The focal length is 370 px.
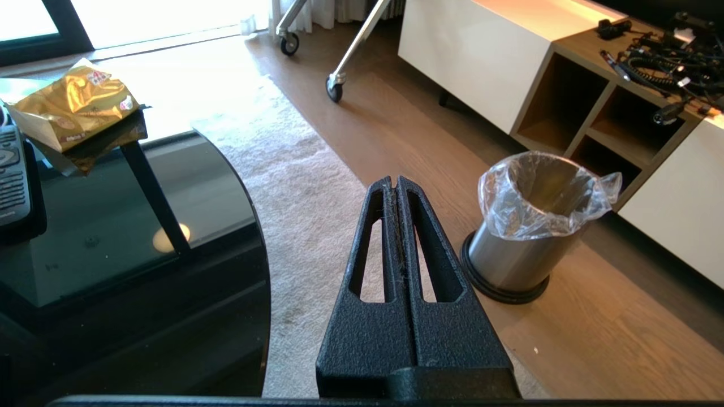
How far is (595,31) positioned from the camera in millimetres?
1008

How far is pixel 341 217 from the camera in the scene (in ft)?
3.48

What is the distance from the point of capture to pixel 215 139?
4.088 ft

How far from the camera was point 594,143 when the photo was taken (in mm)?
1075

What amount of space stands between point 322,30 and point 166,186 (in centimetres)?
168.2

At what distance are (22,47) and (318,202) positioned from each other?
1.45 meters

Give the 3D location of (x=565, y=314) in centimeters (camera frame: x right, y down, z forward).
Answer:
(49.8, 25.2, 91.0)

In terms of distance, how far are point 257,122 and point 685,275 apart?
139.7cm

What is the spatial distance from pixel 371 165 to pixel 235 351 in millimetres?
940

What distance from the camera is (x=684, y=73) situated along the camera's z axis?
817mm

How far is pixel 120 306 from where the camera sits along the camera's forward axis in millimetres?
357

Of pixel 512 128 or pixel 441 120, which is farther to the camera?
pixel 441 120

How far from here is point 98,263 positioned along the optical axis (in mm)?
385

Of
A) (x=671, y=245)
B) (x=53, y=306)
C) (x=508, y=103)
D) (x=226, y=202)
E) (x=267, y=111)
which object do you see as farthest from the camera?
(x=267, y=111)

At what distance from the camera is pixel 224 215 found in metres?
0.44

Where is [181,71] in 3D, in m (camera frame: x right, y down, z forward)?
(-0.756, -0.584, 1.523)

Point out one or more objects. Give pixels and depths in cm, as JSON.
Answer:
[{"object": "trash bin", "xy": [523, 238], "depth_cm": 68.3}]
